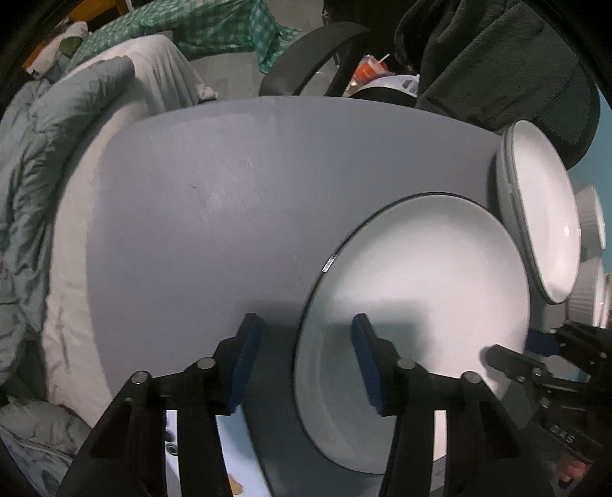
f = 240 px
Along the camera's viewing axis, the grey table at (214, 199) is 11.3 centimetres out.
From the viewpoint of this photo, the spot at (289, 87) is 19.4 centimetres away.
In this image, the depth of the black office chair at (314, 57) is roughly 19.3 centimetres.
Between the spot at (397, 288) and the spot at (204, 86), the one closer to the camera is the spot at (397, 288).
